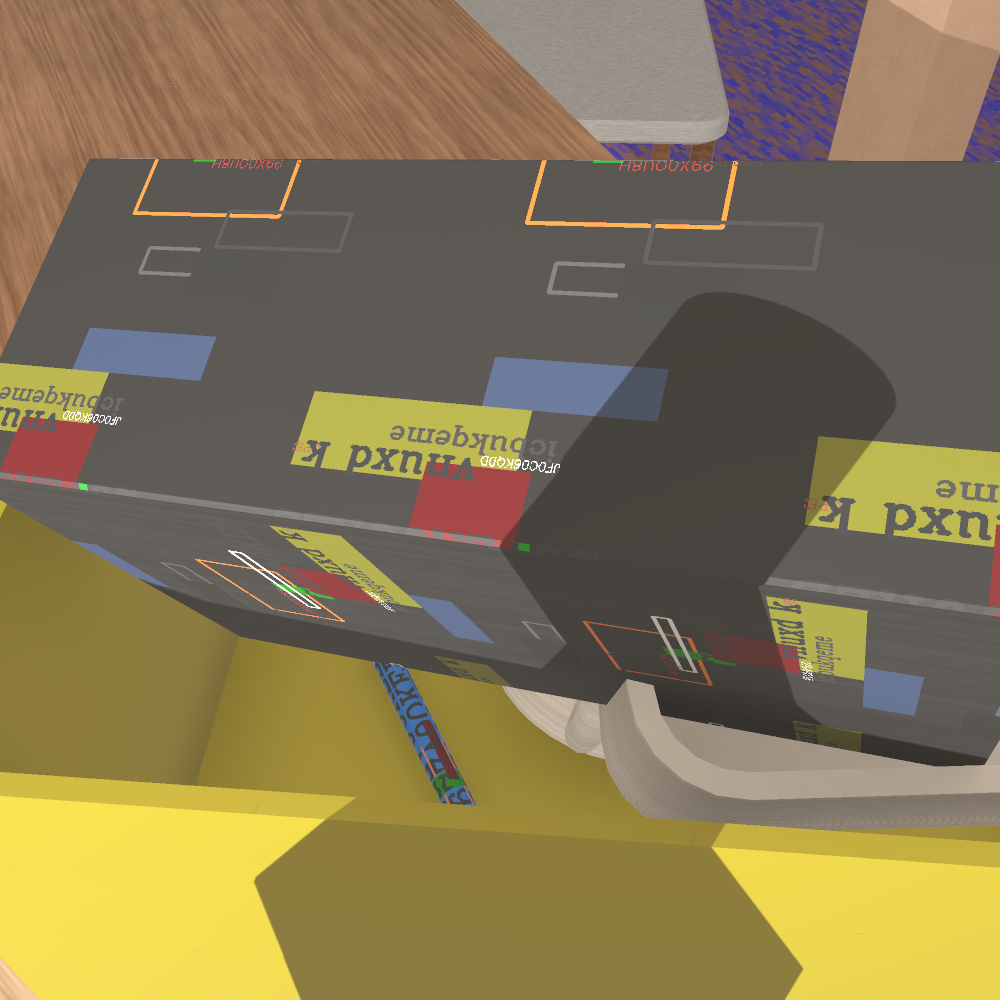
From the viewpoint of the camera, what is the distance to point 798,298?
5.98 inches

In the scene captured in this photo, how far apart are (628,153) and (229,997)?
2071 mm

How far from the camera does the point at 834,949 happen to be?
207mm

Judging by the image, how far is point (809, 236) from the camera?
155 mm

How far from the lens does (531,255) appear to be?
16.8cm

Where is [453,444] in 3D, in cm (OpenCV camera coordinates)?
(-0.7, -0.8, 15.9)

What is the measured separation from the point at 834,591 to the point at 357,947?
14.1 cm

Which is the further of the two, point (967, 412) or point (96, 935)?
point (96, 935)

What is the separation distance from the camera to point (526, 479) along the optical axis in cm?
15.3

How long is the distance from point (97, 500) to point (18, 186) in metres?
0.526

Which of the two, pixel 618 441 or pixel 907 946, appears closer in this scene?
pixel 618 441

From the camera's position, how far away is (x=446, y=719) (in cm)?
38.5

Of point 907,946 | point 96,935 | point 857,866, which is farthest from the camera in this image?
point 96,935

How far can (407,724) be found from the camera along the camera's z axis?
37.4 cm

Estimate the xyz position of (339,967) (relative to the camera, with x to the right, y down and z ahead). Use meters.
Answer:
(-0.035, 0.101, 0.235)

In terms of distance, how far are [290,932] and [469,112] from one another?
1.880 ft

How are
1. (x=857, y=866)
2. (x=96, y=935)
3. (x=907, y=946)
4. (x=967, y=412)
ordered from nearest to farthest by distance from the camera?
(x=967, y=412) → (x=857, y=866) → (x=907, y=946) → (x=96, y=935)

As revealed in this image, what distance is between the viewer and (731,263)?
0.157 m

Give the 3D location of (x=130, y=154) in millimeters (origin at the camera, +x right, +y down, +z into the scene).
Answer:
(-222, -208, 650)

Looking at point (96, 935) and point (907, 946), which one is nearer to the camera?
point (907, 946)

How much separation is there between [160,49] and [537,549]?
2.344ft

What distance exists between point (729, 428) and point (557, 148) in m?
0.549

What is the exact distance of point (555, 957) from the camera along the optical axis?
0.724 ft
